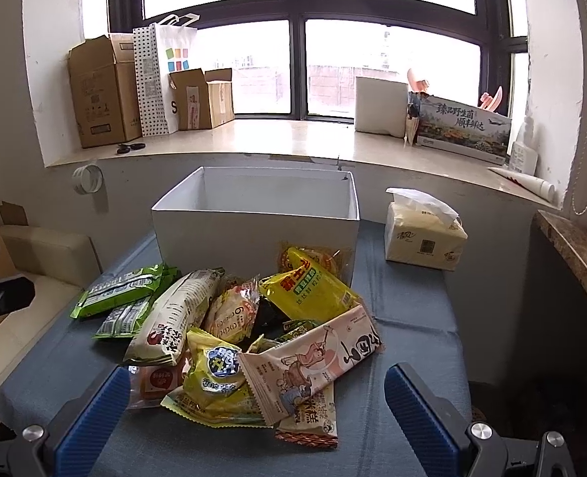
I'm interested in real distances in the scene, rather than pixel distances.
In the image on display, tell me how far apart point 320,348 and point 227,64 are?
1153 millimetres

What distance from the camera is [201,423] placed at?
0.758ft

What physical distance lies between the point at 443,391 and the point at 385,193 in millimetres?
415

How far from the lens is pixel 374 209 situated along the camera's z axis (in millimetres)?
633

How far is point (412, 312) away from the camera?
15.98 inches

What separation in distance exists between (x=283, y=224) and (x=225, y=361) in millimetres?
188

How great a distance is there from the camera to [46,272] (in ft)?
2.797

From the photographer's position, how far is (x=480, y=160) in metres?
0.775

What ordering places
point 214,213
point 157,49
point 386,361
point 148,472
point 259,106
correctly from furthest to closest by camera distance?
point 259,106 → point 157,49 → point 214,213 → point 386,361 → point 148,472

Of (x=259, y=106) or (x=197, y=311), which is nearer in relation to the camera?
(x=197, y=311)

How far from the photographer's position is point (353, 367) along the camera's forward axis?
0.323m

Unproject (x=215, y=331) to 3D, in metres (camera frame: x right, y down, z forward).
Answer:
(-0.087, 0.103, 0.324)

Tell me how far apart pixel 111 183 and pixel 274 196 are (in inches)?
19.27

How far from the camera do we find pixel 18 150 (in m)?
0.732

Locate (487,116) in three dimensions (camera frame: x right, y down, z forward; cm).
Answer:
(57.8, -37.4, 72.4)

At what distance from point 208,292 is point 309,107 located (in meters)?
0.958

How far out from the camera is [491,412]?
740 millimetres

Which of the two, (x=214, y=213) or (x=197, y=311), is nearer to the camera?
(x=197, y=311)

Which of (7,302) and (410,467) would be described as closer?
(7,302)

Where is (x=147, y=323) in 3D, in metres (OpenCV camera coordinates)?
(-0.149, 0.085, 0.279)

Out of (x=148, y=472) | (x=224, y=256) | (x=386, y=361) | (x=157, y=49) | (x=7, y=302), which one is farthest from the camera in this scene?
(x=157, y=49)

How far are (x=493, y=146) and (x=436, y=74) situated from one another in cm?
37.9

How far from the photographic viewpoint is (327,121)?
1.077 metres
